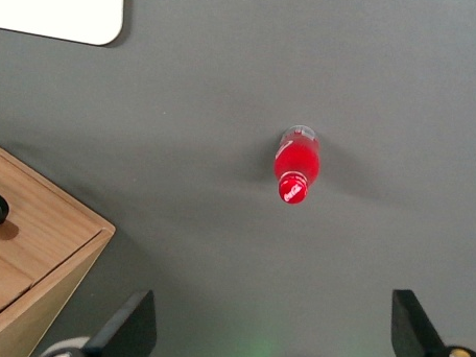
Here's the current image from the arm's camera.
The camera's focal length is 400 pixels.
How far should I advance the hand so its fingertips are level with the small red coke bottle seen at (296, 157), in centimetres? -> 27.5 cm
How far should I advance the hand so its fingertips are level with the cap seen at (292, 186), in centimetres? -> 22.5 cm
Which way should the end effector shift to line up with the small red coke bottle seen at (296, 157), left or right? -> right
